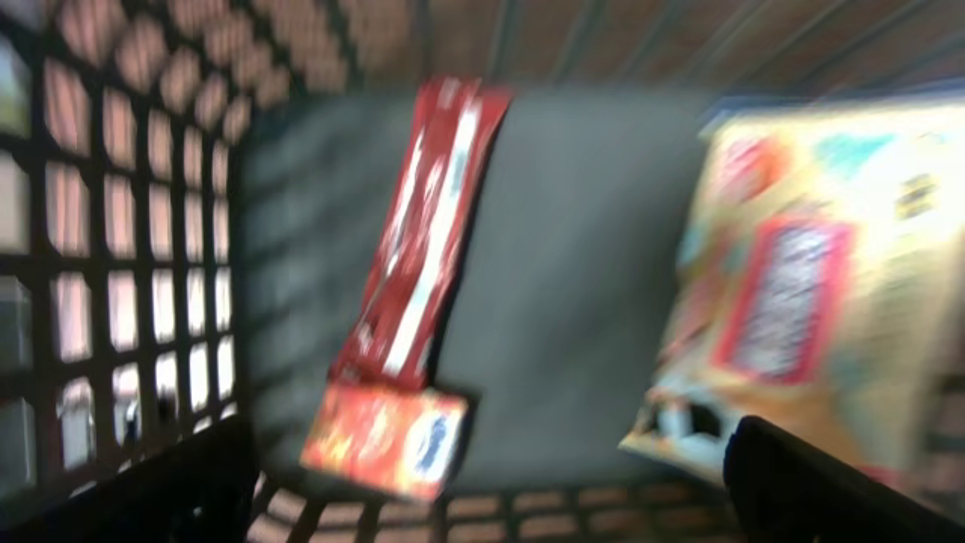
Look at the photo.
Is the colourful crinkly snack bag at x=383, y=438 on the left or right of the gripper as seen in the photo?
Left, no doubt.

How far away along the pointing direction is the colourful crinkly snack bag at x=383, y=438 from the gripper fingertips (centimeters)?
That'd be 11.9 centimetres.

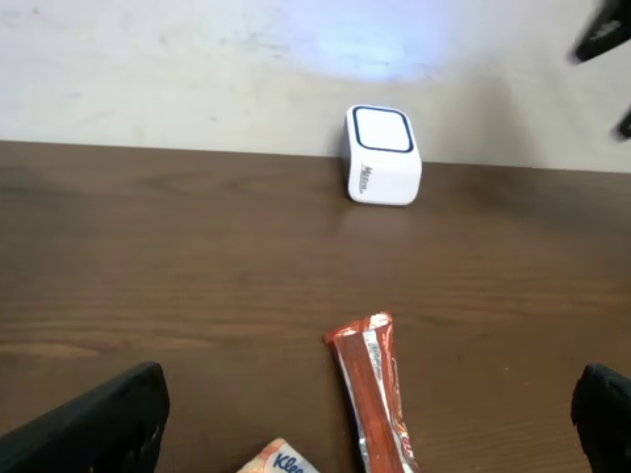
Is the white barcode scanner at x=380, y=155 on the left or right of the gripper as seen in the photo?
Right, no doubt.

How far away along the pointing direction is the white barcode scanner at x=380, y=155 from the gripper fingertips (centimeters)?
That'd be 41.9 centimetres.

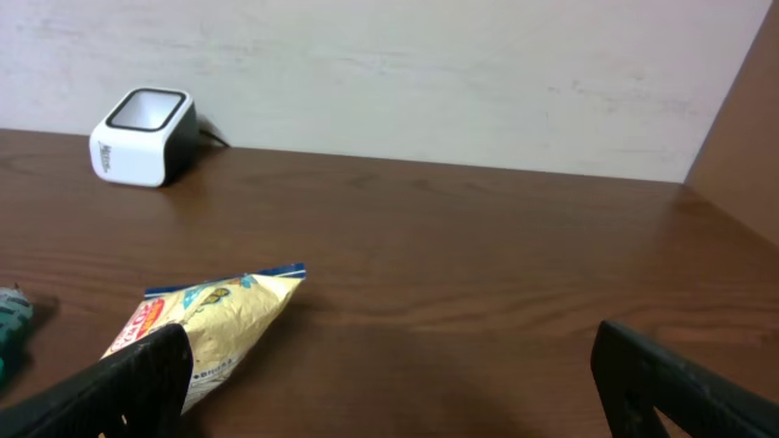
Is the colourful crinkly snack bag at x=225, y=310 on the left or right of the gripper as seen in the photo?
Left, no doubt.

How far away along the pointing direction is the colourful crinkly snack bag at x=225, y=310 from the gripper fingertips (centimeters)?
That'd be 10.7 centimetres.

